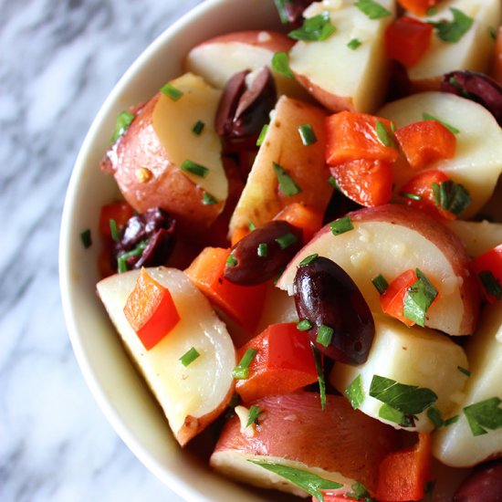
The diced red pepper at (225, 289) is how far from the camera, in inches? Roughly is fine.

11 inches.

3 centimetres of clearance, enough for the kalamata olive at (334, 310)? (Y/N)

Y.

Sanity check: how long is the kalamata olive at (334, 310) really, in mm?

26 millimetres.

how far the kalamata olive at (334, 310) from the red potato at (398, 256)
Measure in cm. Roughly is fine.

2 centimetres.

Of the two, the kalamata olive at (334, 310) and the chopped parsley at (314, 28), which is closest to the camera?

The kalamata olive.

